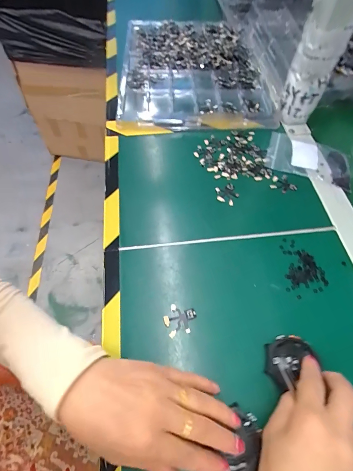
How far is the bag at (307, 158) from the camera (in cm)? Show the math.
Edges: (267, 149), (350, 175)
Physical size ≈ 13.7 cm
Size in the image = √((350 − 267)² + (175 − 149)²) = 87 px
Focal length ≈ 270 px
Depth = focal length × physical size ÷ size in the image = 270 × 13.7 ÷ 87 = 42.5 cm
